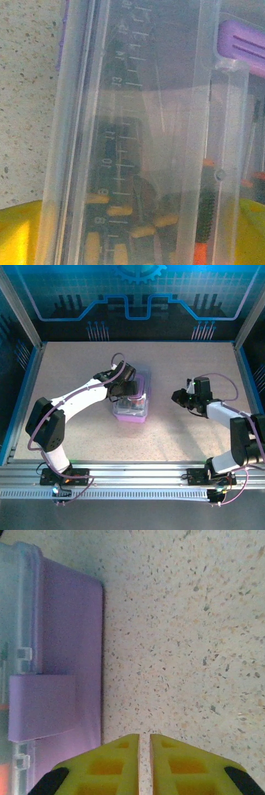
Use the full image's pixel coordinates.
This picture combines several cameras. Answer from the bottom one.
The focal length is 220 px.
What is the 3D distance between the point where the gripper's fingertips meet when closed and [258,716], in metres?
0.073

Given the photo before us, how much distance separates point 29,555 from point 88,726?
0.485 ft

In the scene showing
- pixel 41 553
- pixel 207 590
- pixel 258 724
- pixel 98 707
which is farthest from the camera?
pixel 98 707

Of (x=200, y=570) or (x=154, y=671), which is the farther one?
(x=154, y=671)

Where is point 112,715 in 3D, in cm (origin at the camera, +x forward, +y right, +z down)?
(21.3, -2.0, 5.2)

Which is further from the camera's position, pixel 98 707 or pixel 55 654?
pixel 98 707

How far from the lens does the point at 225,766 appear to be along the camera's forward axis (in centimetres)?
6.1

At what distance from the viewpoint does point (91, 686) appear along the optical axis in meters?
0.204

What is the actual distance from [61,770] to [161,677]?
119 mm

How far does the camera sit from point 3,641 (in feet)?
0.497

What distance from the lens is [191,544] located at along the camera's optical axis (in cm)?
15.6

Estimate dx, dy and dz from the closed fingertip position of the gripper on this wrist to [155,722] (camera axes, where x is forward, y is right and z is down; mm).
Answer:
(81, 14, 13)

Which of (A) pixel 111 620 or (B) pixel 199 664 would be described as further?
(A) pixel 111 620

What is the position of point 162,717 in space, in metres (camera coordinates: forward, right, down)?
(0.170, 0.023, 0.043)

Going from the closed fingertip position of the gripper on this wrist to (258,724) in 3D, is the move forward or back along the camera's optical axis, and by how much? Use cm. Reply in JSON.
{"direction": "forward", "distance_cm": 2.7}

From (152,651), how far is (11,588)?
0.369 feet

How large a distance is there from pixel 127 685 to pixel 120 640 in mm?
44

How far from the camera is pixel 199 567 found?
15.1cm

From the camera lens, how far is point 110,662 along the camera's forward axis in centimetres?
21.8

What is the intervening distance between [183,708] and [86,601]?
0.418ft

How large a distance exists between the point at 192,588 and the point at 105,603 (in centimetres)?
10.3

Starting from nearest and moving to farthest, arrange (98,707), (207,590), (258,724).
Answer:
(258,724) → (207,590) → (98,707)

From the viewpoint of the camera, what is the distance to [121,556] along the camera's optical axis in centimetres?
21.3

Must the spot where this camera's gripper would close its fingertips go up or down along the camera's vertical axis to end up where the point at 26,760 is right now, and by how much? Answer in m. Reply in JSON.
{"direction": "down", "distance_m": 0.033}

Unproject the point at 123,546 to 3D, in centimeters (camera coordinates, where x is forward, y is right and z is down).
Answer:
(21.0, -0.9, -11.2)

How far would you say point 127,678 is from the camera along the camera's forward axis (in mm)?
199

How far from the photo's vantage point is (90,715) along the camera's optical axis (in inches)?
7.96
